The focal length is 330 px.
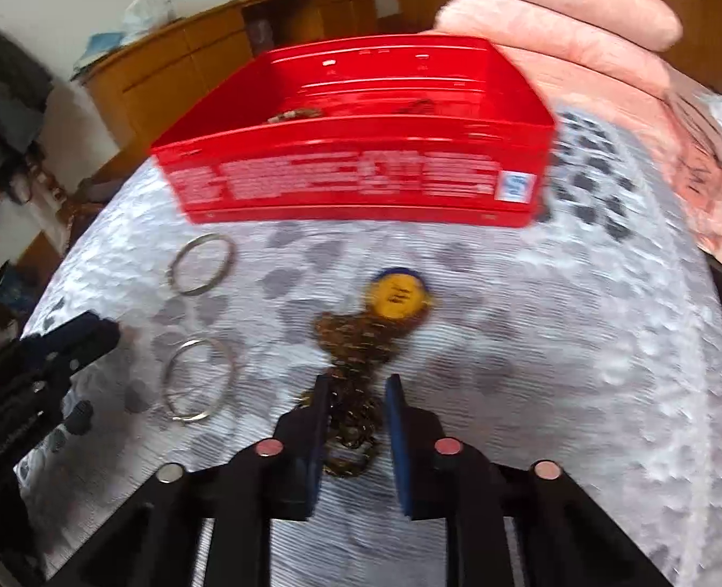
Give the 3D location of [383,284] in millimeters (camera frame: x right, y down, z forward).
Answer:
(11, -4, 156)

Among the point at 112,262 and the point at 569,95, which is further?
the point at 569,95

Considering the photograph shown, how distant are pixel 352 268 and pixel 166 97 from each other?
61.99 inches

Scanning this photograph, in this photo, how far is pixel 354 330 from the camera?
0.146 metres

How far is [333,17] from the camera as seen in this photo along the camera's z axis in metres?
1.698

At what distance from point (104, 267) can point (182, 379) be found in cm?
15.2

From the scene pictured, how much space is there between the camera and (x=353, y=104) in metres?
0.302

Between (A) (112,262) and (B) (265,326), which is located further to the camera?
(A) (112,262)

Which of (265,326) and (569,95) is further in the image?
(569,95)

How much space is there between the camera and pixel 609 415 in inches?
4.33

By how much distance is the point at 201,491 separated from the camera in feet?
0.203

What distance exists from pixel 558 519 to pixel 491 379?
3.42 inches

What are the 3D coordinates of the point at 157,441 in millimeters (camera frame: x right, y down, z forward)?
(-102, 73, 130)

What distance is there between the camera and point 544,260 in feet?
0.534

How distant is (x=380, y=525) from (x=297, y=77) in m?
0.406

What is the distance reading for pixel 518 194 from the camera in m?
0.159

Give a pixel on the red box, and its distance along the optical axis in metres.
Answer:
[357,159], 0.160 metres

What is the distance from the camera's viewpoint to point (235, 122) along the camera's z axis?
260 mm
